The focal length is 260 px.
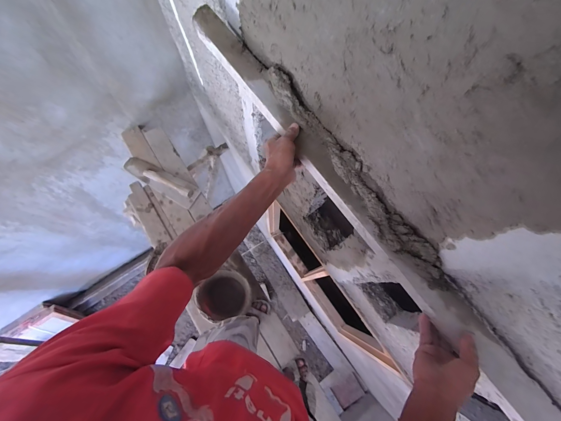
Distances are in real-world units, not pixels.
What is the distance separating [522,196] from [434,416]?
0.314m

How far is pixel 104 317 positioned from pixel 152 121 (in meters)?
1.752

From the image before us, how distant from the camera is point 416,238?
0.417 meters

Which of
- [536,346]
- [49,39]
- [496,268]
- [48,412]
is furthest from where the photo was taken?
[49,39]

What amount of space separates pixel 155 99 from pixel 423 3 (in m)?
1.741

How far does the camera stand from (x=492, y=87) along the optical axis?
0.217m

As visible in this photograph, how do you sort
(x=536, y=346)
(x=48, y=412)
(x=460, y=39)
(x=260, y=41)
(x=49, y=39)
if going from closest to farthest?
(x=48, y=412), (x=460, y=39), (x=536, y=346), (x=260, y=41), (x=49, y=39)

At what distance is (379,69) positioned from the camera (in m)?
0.309

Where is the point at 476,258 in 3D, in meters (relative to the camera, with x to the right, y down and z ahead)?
(0.265, 0.065, 0.355)

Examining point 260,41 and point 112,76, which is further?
point 112,76

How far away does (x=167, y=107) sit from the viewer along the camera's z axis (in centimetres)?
171.8

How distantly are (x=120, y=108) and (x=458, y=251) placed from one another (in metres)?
1.811

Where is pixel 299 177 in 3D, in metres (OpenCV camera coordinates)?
(0.060, -0.103, 0.806)

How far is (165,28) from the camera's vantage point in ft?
4.295

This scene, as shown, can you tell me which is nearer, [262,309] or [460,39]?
[460,39]

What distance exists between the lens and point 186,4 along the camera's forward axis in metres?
0.894

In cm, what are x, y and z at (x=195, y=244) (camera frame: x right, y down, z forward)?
(-13.1, 5.3, 40.4)

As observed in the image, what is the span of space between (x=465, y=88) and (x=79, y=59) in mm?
1614

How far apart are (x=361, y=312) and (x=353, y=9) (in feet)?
3.902

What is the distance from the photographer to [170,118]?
1793mm

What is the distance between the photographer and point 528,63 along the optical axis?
186mm

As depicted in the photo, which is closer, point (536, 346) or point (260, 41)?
point (536, 346)

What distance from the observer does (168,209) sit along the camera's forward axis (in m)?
1.505
